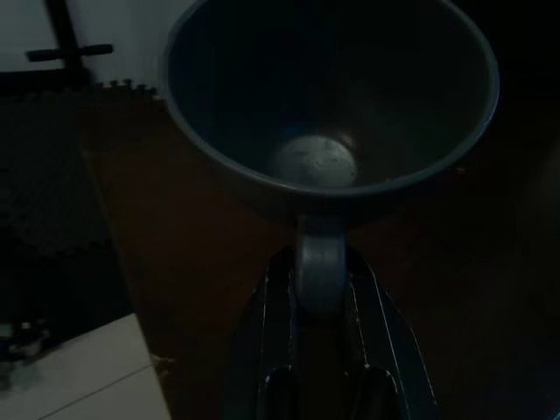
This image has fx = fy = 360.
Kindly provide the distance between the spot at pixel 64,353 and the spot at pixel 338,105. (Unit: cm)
100.1
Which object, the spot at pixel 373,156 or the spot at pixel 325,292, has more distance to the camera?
spot at pixel 373,156
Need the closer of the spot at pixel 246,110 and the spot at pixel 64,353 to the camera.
spot at pixel 246,110
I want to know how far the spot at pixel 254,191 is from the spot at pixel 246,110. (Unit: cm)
7.1
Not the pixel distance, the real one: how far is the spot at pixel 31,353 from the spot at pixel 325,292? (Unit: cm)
102.2
